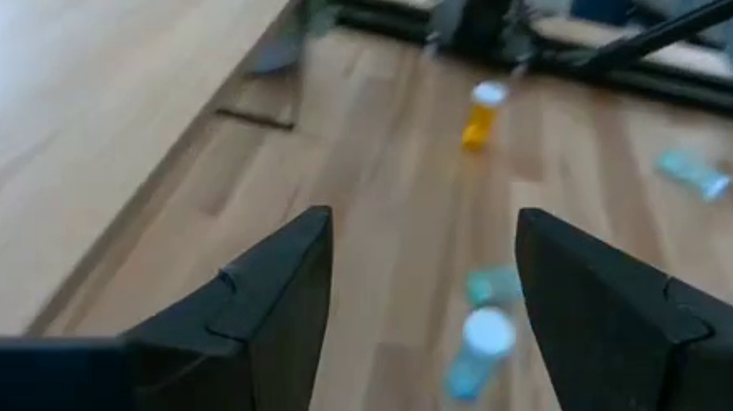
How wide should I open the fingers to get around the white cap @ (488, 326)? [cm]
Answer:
2.9 cm
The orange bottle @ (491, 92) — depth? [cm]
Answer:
49.4 cm
